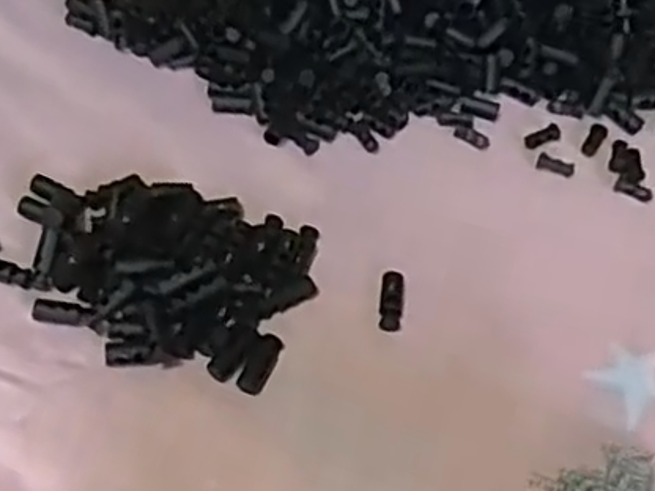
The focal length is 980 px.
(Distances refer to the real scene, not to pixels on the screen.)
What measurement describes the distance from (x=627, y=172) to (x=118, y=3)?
0.260 metres

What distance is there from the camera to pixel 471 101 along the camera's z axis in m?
0.470

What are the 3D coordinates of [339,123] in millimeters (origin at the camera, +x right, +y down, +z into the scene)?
(5, -57, 458)

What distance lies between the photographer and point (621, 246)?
16.95 inches

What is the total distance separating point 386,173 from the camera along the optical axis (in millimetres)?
445

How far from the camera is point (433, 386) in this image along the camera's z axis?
0.382 m

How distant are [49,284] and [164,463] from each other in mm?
93

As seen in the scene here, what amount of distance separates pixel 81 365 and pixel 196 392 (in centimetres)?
4.6

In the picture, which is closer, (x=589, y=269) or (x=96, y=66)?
(x=589, y=269)

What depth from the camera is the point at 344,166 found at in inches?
17.57

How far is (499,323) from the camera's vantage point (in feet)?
1.320

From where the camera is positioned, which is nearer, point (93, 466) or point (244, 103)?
point (93, 466)

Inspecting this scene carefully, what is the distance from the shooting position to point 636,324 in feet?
1.338

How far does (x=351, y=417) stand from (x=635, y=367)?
118 mm

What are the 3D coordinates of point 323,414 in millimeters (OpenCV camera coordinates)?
(-2, 64, 371)

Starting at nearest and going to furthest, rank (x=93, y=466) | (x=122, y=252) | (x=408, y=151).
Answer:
(x=93, y=466)
(x=122, y=252)
(x=408, y=151)

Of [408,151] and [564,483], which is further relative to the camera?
[408,151]

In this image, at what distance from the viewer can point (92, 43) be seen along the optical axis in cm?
48.3

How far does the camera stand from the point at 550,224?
43.5cm

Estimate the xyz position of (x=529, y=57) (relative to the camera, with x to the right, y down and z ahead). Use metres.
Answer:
(0.098, -0.091, 0.479)

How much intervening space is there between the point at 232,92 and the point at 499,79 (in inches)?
5.11

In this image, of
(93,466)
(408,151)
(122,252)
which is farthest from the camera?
(408,151)

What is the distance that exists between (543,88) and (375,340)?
0.165 meters
